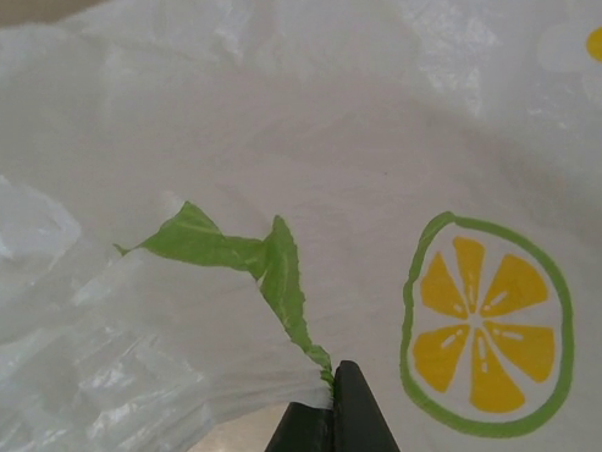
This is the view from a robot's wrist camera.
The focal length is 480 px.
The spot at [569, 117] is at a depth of 22.6 cm.
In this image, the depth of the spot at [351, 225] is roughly 22.9 cm.
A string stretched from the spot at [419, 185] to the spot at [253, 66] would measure 11.2 cm.
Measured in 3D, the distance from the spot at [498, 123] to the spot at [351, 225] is 9.3 cm.
